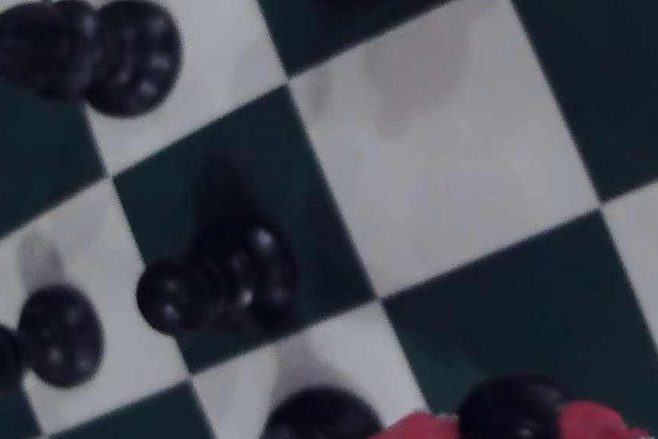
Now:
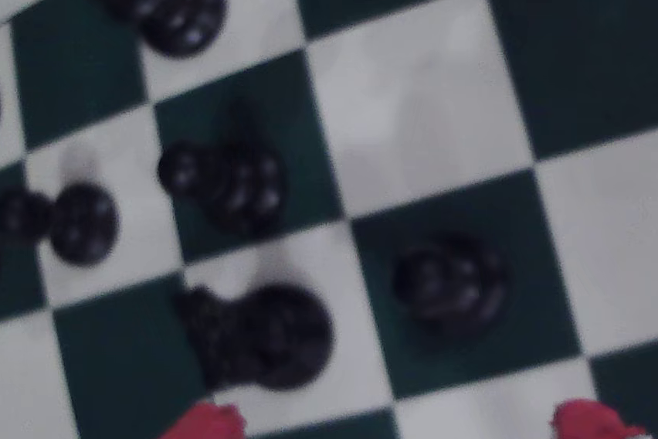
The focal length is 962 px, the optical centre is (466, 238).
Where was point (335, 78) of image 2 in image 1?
[332, 119]
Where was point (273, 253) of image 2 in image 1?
[294, 350]
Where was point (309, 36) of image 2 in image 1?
[290, 69]
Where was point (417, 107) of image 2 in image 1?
[442, 148]
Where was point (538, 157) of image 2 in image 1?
[605, 196]
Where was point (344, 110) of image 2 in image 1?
[351, 162]
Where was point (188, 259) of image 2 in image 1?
[194, 366]
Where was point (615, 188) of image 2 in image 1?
out of view
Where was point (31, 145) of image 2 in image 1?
out of view
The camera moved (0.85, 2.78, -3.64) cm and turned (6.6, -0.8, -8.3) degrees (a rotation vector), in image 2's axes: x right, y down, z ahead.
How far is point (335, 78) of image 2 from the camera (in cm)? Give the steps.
Match in image 1: (332, 119)
Lens distortion: small
With the camera's turn undone = (332, 119) rotated by (-6.6, 0.8, 8.3) degrees = (357, 213)
Disparity in y = 213 − 78 = 135 px
Pixels from centre = 213 − 238 = -25 px
Depth = (focal length × move down − pixels from centre × move ahead) ÷ disparity = (962 × 2.78 − (-25) × (-3.64)) ÷ 135 = (2674.36 − 91) ÷ 135 = 2583.36 ÷ 135 = 19.1 cm
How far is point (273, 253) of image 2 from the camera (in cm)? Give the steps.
Match in image 1: (294, 350)
Lens distortion: small
With the camera's turn undone = (294, 350) rotated by (-6.6, 0.8, 8.3) degrees = (282, 438)
Disparity in y = 438 − 253 = 185 px
Pixels from centre = 438 − 238 = 200 px
Depth = (focal length × move down − pixels from centre × move ahead) ÷ disparity = (962 × 2.78 − 200 × (-3.64)) ÷ 185 = (2674.36 − (-728)) ÷ 185 = 3402.36 ÷ 185 = 18.4 cm
